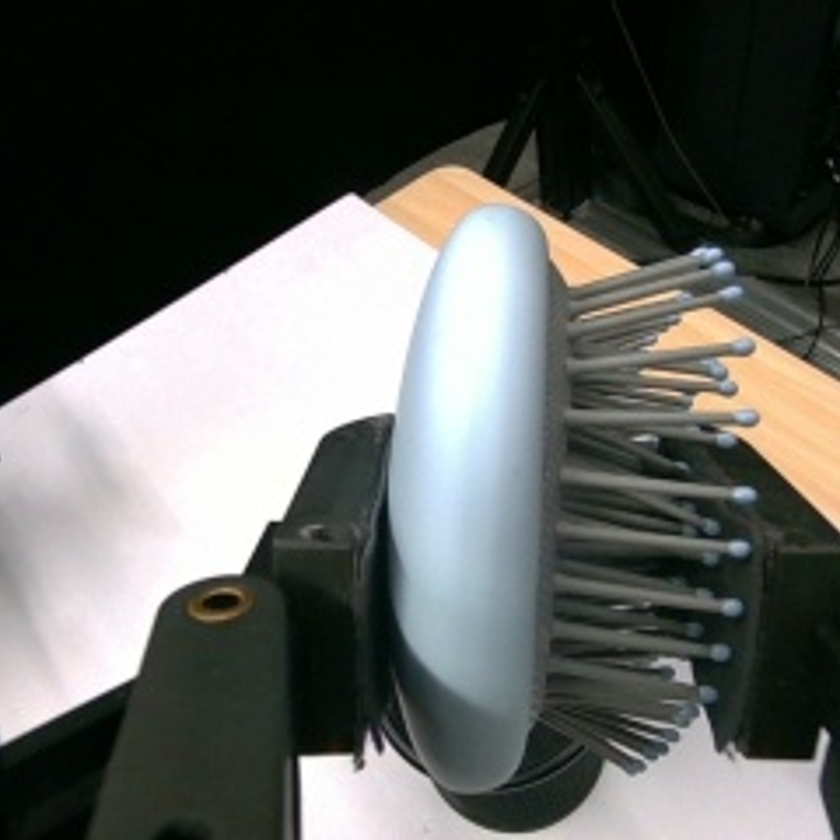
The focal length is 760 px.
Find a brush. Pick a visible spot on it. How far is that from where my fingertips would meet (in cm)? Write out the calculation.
Where the fingertips would meet: at (509, 478), depth ≈ 11.2 cm
Brush: at (516, 607), depth ≈ 7.5 cm
Forward = object depth - fingertip depth = 7.5 - 11.2 = -3.7 cm
Right of the fingertips ≈ -0.2 cm
Down from the fingertips ≈ 1.0 cm
Total distance = √(forward² + right² + down²) = √((-3.7)² + (-0.2)² + 1.0²) = 3.8 cm
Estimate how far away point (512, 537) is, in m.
0.074
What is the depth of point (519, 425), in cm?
7.5
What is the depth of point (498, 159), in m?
1.421
